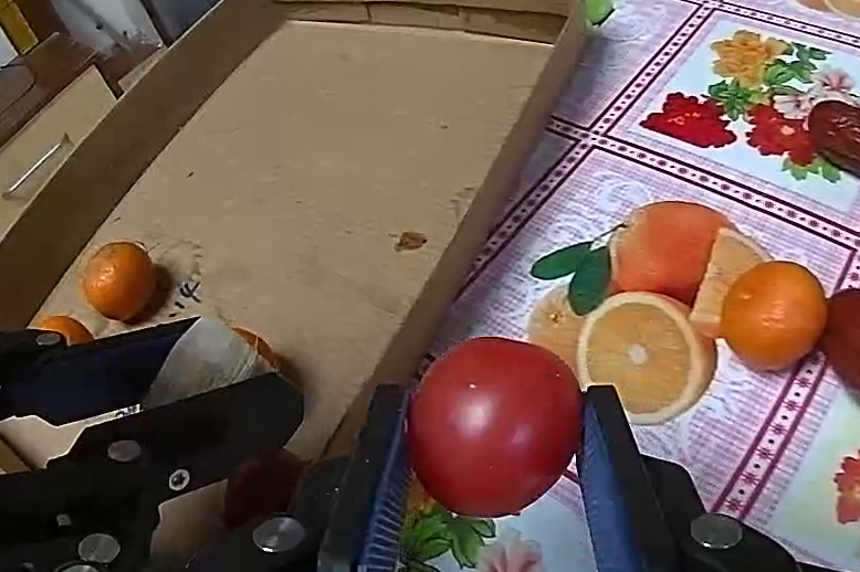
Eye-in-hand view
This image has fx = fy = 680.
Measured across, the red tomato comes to 3 centimeters.
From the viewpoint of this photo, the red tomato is 11 centimeters away.
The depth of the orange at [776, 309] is 18 centimeters.
